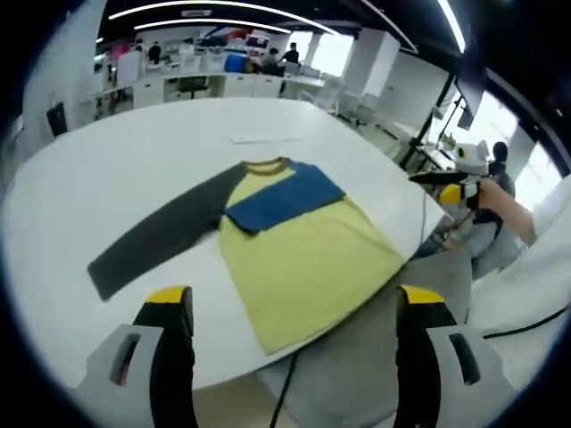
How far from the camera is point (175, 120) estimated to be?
2.037 ft

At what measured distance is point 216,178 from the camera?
43.5 centimetres

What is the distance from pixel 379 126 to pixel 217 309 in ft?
18.511

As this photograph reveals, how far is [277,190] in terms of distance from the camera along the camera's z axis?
45.9 centimetres

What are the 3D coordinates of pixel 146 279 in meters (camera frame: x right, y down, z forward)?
(-0.244, 0.118, 0.228)

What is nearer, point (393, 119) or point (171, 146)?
point (171, 146)

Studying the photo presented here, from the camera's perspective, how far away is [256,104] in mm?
942

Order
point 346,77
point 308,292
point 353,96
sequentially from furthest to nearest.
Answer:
1. point 346,77
2. point 353,96
3. point 308,292

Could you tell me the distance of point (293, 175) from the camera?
1.714ft

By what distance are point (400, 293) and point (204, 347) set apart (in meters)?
0.259

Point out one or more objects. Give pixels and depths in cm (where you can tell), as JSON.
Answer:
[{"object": "yellow long-sleeved shirt", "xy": [303, 259], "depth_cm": 34.6}, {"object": "windows", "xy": [331, 53]}]

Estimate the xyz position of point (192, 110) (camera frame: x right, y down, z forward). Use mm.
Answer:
(-488, -476, 728)

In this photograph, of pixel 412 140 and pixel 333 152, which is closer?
pixel 333 152

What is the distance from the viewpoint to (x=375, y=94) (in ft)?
11.979

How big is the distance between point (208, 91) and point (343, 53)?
4.389 m

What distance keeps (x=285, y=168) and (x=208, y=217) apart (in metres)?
0.271

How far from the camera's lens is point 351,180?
1.953 feet

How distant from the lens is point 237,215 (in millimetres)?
368
